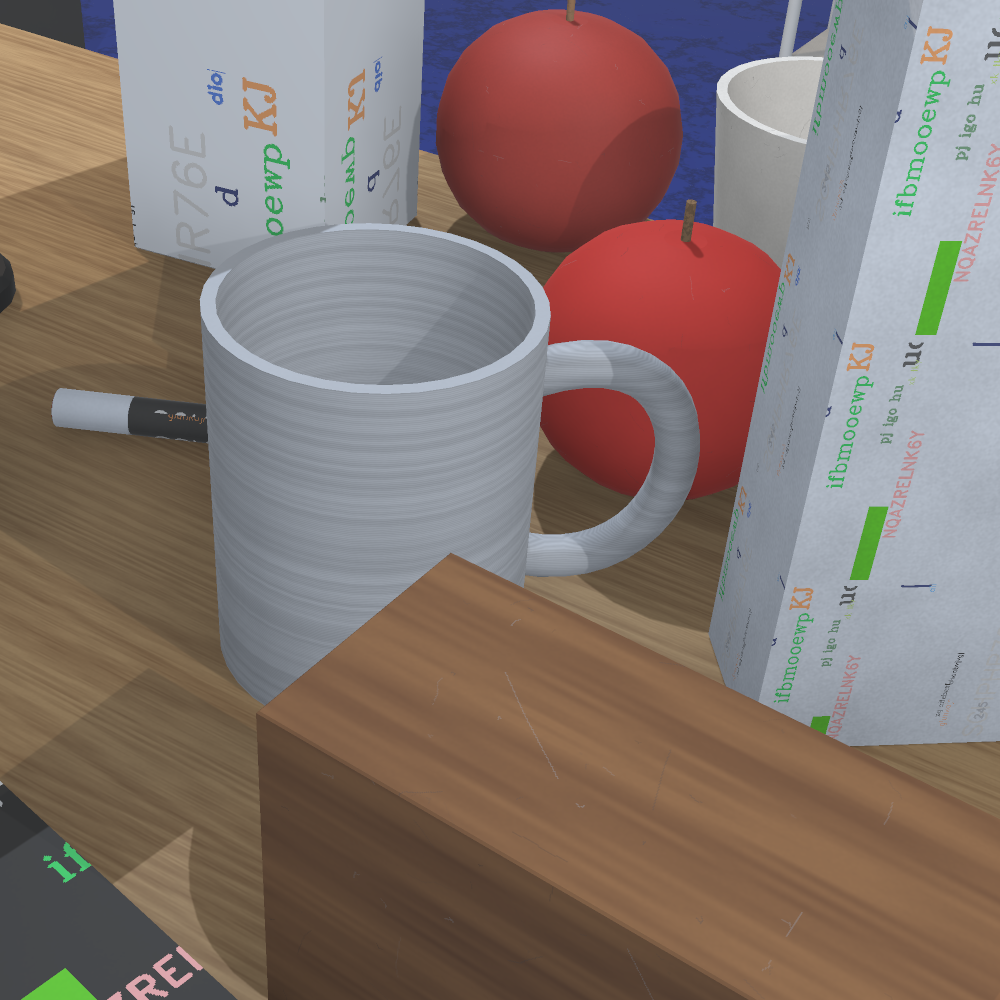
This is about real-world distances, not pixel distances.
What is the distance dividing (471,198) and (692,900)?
32.7 cm

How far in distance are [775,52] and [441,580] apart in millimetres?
2594

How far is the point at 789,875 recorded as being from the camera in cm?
19.5

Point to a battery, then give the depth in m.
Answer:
[130, 415], 0.394 m

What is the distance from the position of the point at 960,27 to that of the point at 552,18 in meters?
0.263

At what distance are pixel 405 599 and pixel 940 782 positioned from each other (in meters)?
0.143

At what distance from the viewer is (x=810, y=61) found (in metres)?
0.433

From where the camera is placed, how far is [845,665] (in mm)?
307

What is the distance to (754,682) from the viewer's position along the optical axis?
1.028ft

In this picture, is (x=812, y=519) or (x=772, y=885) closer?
(x=772, y=885)

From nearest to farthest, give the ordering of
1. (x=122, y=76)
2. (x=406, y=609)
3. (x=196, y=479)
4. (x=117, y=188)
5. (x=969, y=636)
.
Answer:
(x=406, y=609)
(x=969, y=636)
(x=196, y=479)
(x=122, y=76)
(x=117, y=188)

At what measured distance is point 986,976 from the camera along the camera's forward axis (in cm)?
18.4

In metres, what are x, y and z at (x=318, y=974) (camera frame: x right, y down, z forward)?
(-0.029, 0.077, 0.239)

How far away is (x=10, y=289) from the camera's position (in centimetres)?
44.9

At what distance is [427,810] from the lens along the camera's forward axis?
200 mm

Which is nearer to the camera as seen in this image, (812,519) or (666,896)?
(666,896)

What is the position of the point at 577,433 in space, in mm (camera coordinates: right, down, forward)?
(19, -16, 364)

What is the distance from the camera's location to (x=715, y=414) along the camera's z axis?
1.154ft
